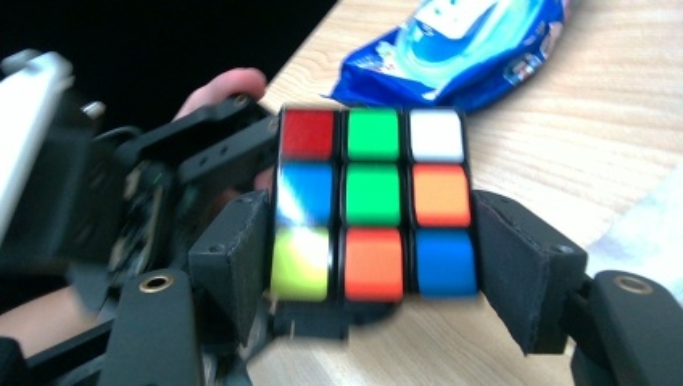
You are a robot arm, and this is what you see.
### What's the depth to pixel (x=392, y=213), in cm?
11.3 centimeters.

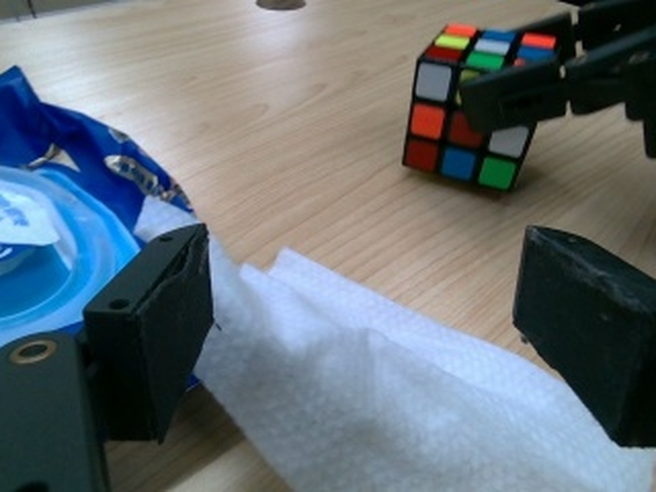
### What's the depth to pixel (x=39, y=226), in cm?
15.2 centimeters.

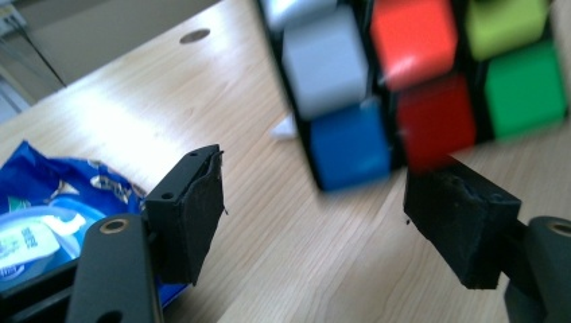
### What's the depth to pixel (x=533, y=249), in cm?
6.1 centimeters.

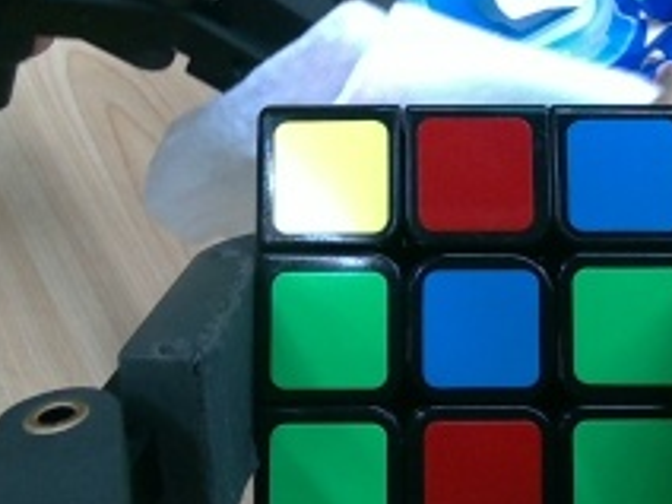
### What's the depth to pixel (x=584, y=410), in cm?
8.1 centimeters.

